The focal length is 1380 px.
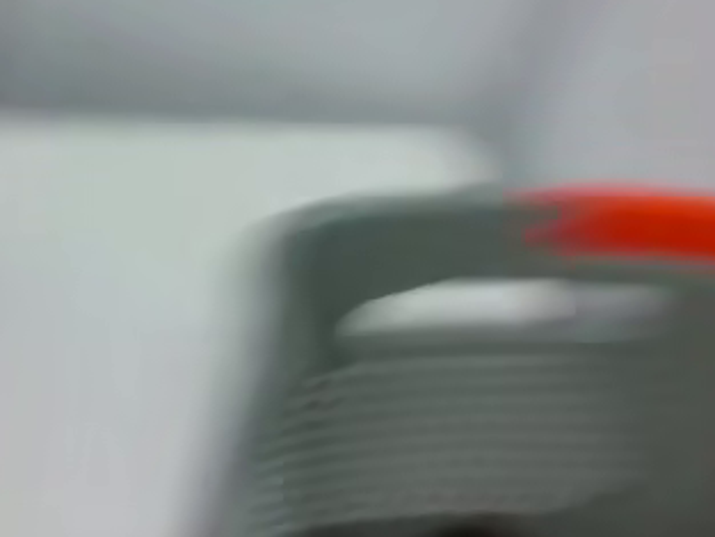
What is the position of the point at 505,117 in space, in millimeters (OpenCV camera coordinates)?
(97, -99, 912)

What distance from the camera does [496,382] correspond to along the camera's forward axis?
0.556 metres

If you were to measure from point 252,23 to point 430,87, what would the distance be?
0.130 m

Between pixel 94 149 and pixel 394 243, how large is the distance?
305mm

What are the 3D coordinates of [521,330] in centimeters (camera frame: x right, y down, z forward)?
(6.2, 2.3, 54.2)

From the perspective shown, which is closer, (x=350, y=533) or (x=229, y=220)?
(x=350, y=533)

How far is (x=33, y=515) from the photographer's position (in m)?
0.570

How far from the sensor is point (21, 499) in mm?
573

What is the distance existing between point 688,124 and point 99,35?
349 mm

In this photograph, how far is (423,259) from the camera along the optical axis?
19.40 inches

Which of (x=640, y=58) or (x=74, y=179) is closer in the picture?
(x=74, y=179)

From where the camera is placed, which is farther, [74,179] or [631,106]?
[631,106]

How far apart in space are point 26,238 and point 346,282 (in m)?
0.251

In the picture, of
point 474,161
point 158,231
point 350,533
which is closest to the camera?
point 350,533

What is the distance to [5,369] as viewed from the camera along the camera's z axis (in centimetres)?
61.8

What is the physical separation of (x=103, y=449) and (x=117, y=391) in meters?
0.033

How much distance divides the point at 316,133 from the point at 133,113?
11.5 cm

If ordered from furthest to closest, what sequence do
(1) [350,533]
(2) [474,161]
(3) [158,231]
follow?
(2) [474,161], (3) [158,231], (1) [350,533]

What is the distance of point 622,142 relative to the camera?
0.864 m

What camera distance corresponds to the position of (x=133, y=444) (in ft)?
1.998

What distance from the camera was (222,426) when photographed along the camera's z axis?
24.44 inches

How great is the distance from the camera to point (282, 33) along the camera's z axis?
853mm

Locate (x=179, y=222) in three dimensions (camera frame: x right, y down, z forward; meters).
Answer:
(-0.092, -0.023, 0.715)
